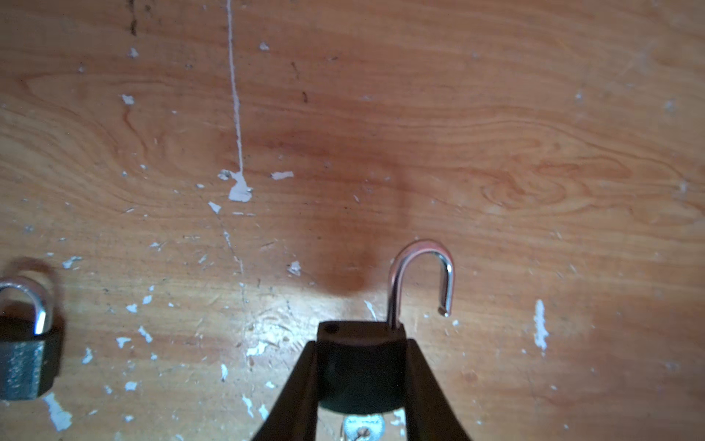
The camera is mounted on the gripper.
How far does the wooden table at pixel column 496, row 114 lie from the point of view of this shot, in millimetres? Somewhere near 122 millimetres.
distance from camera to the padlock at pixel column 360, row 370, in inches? Close to 3.3 inches.
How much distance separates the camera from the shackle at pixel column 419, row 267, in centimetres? Estimated at 12.9 centimetres.
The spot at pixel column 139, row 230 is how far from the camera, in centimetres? It's 11.6 centimetres away.
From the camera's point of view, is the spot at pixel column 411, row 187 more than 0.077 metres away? Yep.
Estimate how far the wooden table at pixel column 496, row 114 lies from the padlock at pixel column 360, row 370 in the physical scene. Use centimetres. Just about 12.3 centimetres.
